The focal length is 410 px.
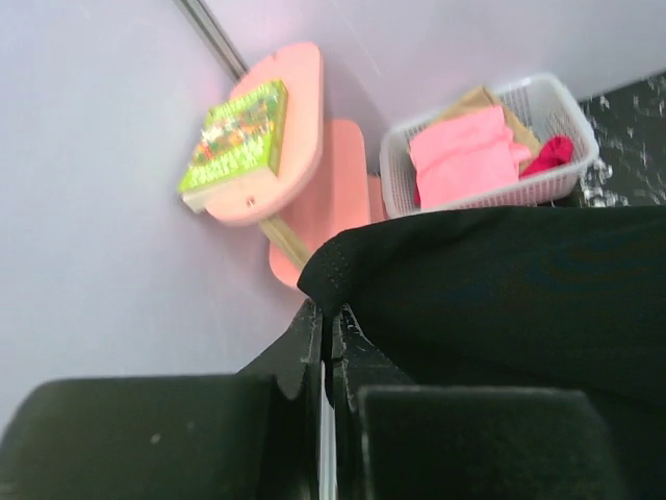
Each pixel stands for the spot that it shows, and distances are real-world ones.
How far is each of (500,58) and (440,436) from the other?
0.863m

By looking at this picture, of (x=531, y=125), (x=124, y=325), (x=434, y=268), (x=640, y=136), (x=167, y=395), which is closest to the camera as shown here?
(x=167, y=395)

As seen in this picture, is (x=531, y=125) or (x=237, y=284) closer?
(x=237, y=284)

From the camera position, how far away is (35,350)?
0.328 meters

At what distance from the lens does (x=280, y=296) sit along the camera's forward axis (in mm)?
693

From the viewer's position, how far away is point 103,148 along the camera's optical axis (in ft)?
1.449

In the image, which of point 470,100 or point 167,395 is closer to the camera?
point 167,395

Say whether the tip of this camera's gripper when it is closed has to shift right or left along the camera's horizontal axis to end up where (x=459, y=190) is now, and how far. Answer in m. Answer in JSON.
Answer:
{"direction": "right", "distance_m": 0.232}

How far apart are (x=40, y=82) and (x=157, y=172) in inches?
5.81

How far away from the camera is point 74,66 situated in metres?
0.434

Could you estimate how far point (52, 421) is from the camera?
0.031m

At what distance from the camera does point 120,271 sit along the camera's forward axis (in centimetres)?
42.1

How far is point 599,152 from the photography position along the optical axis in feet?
2.390

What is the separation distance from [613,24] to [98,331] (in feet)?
2.999

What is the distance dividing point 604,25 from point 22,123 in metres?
0.875

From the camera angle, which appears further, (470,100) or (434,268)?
(470,100)

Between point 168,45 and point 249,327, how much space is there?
43.5cm

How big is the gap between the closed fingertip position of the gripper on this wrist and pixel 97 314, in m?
0.328

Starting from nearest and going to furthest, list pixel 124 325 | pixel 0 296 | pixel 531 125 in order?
pixel 0 296 → pixel 124 325 → pixel 531 125

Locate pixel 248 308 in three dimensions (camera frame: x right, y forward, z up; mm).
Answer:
(-128, 603, -82)

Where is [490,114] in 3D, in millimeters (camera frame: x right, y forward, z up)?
(298, 769, 266)

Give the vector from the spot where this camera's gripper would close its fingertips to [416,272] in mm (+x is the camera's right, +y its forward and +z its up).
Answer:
(37, 23, 11)

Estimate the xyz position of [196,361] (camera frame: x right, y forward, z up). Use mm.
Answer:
(-165, 482, -129)

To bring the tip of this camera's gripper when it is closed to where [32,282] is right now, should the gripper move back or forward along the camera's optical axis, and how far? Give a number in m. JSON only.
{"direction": "forward", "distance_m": 0.190}

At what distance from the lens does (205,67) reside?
26.68 inches

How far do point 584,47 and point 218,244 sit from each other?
2.425 ft

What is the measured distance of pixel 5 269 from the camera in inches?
12.73
